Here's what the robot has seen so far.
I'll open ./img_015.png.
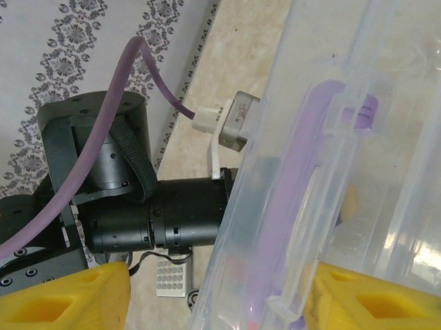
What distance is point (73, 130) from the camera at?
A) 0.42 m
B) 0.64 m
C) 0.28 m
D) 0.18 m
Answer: D) 0.18 m
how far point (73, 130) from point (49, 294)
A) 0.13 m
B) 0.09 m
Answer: A) 0.13 m
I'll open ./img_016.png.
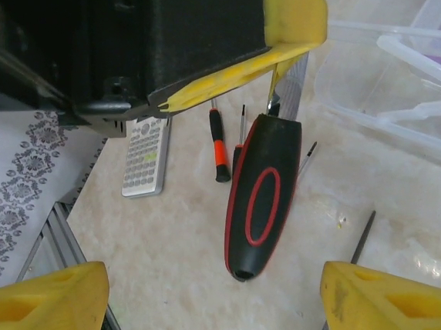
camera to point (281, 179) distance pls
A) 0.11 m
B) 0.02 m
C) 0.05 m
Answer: A) 0.11 m
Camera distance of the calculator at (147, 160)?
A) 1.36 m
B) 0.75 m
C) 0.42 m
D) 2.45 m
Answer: C) 0.42 m
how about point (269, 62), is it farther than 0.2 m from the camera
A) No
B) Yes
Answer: A) No
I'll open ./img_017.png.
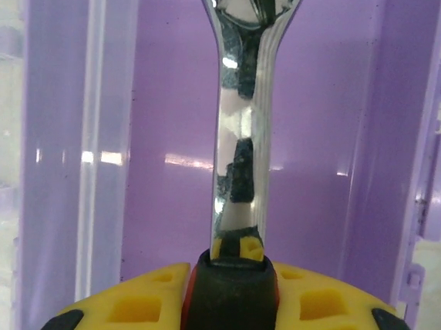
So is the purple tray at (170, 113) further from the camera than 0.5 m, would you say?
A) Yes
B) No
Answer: B) No
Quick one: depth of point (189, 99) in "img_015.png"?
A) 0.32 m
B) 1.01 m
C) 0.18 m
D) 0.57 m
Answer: D) 0.57 m
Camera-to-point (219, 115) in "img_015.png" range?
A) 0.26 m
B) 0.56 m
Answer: A) 0.26 m
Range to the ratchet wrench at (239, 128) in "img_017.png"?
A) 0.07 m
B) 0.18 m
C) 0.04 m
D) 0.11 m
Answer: A) 0.07 m
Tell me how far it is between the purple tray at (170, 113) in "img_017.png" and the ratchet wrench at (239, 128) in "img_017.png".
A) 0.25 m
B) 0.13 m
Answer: B) 0.13 m
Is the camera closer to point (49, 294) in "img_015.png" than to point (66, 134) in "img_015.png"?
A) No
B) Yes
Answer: B) Yes
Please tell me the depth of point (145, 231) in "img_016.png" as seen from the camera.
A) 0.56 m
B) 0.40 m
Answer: B) 0.40 m
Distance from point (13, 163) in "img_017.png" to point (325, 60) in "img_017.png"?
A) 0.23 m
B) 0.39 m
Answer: A) 0.23 m
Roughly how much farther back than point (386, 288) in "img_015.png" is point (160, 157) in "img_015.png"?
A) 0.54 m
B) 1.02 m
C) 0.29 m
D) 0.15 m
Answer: A) 0.54 m
